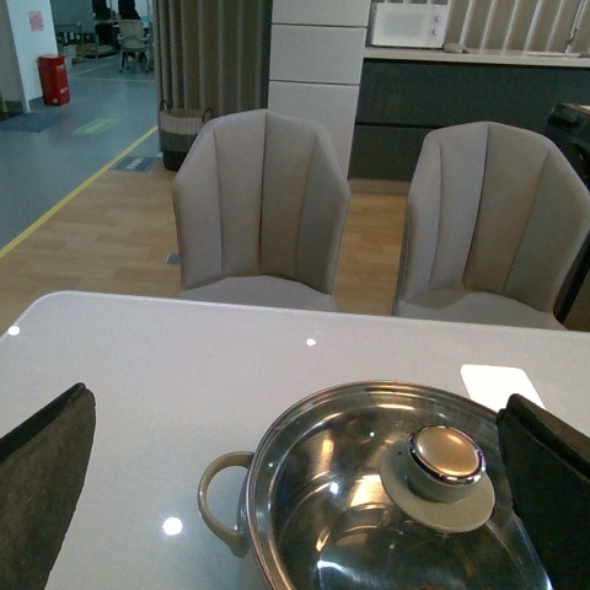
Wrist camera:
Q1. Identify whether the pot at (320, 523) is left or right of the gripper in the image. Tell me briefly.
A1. I'd say right.

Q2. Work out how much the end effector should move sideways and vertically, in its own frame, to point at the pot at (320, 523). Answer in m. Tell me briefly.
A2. The gripper should go 0.050 m right and 0.289 m down.

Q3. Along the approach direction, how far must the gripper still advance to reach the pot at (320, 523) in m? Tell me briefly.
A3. Approximately 0.178 m.

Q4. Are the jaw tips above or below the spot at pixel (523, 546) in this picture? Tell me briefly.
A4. The jaw tips appear above the spot at pixel (523, 546) in the picture.

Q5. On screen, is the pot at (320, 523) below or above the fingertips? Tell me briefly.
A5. In the photo, the pot at (320, 523) is below the fingertips.

